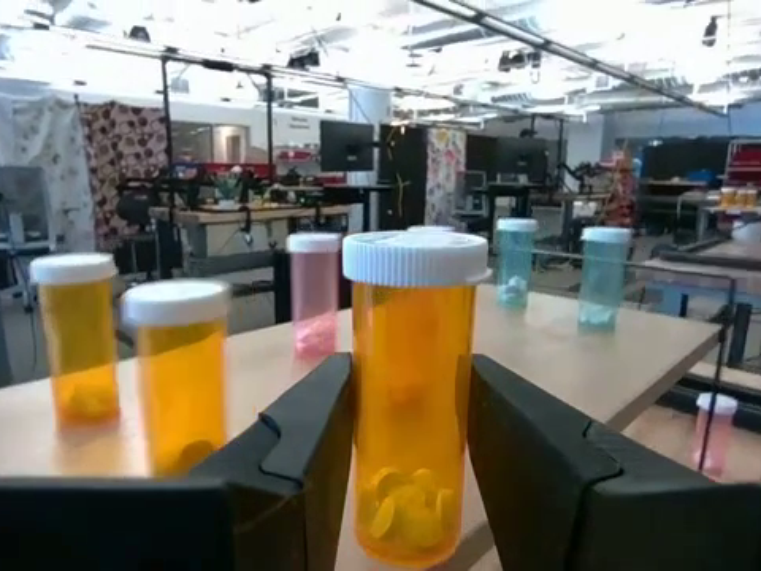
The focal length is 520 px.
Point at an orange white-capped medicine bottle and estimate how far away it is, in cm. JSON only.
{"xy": [72, 276], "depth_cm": 17.8}
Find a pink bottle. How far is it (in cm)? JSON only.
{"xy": [314, 246], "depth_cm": 25.4}
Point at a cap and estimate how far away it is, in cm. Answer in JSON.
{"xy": [389, 259], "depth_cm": 8.8}
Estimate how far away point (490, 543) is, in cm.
14.3
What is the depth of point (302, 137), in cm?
474.1
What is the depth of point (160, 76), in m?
4.069
